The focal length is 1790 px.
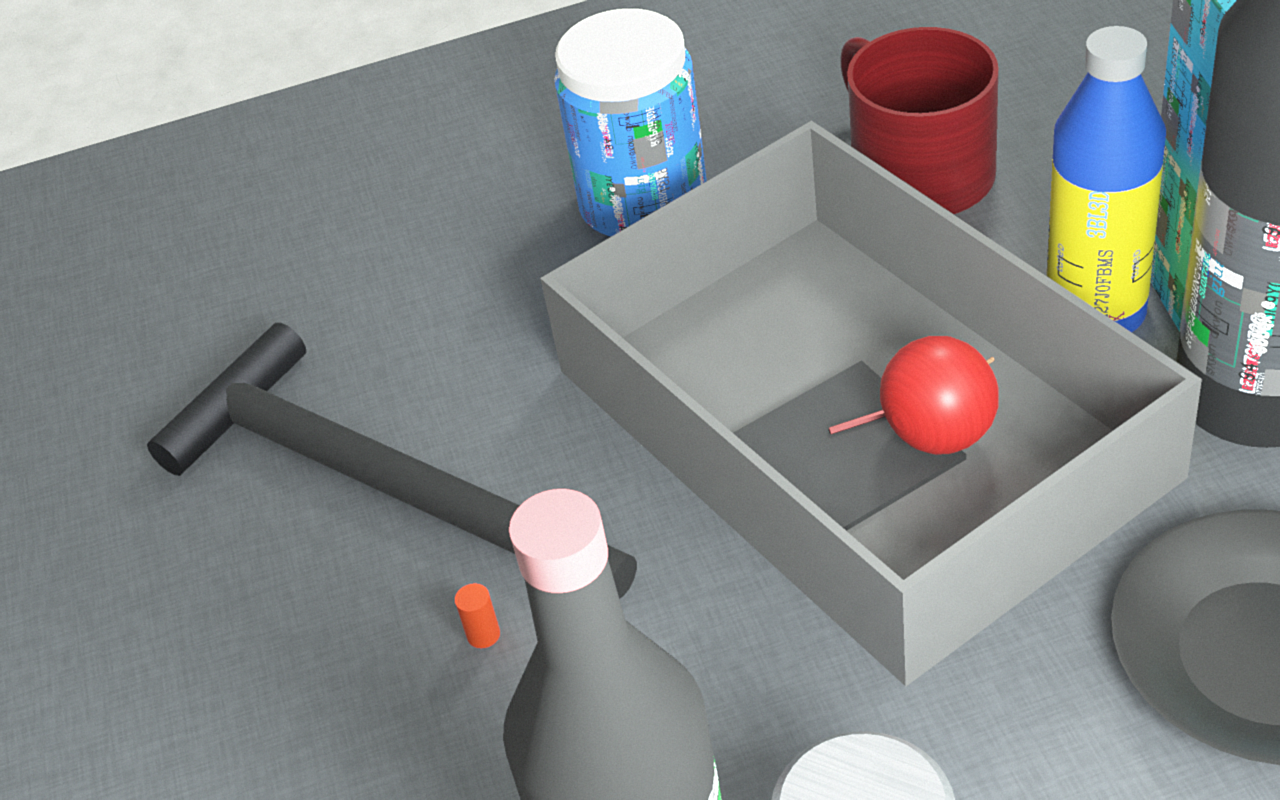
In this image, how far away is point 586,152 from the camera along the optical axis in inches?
43.00

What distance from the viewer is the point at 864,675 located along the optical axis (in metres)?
0.889

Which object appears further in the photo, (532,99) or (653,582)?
(532,99)

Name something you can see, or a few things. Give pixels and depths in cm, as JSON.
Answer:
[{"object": "bottle", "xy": [1107, 181], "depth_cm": 94.4}, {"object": "jar", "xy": [628, 116], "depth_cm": 106.1}]

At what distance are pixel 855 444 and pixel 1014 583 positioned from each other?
5.24 inches

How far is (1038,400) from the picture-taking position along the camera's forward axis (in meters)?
0.997

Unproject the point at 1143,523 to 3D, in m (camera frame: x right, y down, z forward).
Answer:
(0.262, 0.064, 0.933)

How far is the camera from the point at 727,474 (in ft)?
3.054

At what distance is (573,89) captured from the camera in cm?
106.6

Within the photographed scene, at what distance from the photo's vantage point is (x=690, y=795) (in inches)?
25.96

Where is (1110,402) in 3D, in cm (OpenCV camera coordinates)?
(25.3, 0.1, 96.3)

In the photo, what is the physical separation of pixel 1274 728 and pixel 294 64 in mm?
1931

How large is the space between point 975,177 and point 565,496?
0.589 m

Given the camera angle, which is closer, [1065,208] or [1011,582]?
[1011,582]

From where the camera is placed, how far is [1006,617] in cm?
90.2

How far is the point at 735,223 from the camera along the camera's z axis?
1.080 m

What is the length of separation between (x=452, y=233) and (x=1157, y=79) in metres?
0.476

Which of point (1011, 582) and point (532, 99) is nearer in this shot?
point (1011, 582)
